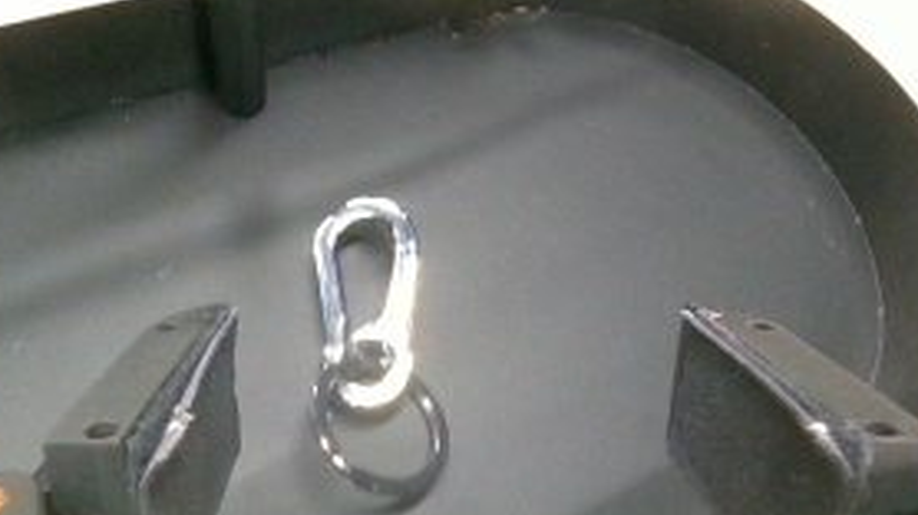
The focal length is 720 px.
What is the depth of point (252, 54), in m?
0.170
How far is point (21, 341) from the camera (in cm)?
14.8
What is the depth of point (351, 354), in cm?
15.4
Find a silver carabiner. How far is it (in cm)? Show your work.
Location: (368, 358)
Edges: (321, 305), (414, 305)
Size in pixels = 414 - 321 = 93 px
Real size: about 2.0 cm
Depth = focal length * real size / size in pixels = 720 * 2.0 / 93 = 15.5 cm
